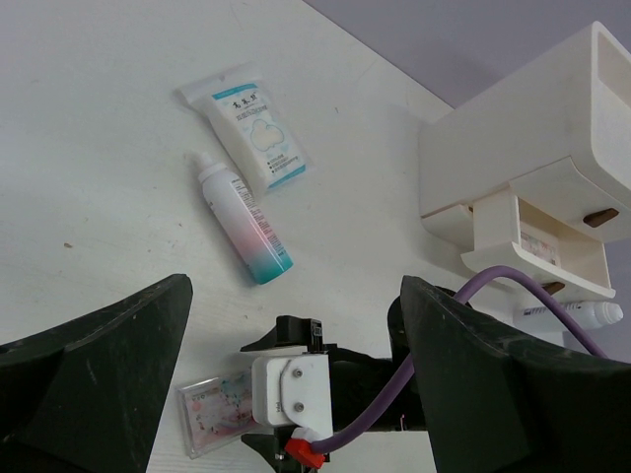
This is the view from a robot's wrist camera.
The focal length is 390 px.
Of the point at (309,132) and the point at (440,326), the camera is closer to the point at (440,326).
The point at (452,107) appears at a camera distance of 77 cm.
Seen from the camera, the point at (103,296) lies at a depth of 36 cm.
Measured in 3D, the distance from the point at (440,326) to the point at (309,132) is 47 cm.
Along the camera's viewing axis, the point at (93,209) is 37 cm out.
The camera is separated from the point at (252,45) by 53 cm.
